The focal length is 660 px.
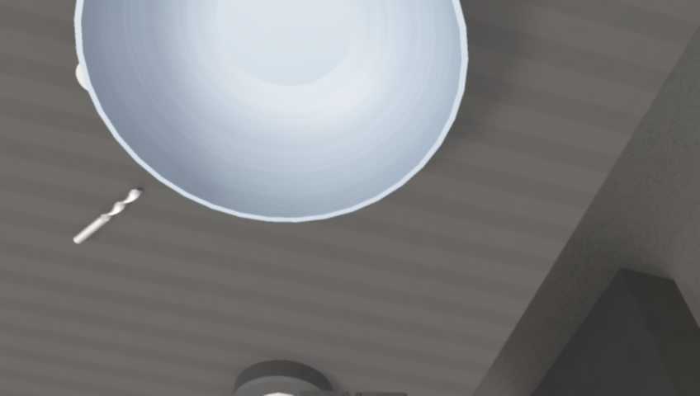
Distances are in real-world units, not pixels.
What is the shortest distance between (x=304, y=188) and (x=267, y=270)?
0.405ft

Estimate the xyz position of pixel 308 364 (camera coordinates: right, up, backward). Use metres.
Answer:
(-0.036, -0.145, -0.569)

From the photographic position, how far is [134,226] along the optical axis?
0.480 m

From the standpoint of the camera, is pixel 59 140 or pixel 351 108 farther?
pixel 59 140

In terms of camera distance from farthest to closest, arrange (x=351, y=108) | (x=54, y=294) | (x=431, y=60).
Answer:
(x=54, y=294), (x=351, y=108), (x=431, y=60)

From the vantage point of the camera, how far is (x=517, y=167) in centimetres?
44.0

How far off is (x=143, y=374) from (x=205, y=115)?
0.960 feet

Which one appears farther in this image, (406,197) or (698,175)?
(698,175)

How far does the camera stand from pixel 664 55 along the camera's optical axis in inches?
15.35

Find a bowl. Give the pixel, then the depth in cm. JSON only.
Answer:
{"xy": [276, 96], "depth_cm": 40.7}

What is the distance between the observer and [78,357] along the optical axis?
1.876 ft

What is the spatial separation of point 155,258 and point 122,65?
18.4 centimetres

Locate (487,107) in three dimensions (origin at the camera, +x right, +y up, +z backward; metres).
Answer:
(0.087, 0.057, -0.414)

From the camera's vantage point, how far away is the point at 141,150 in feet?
1.210

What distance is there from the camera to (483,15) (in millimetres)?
378

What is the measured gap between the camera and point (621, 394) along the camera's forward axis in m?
1.506

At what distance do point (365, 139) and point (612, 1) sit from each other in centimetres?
16.1

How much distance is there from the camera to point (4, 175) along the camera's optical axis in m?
0.455
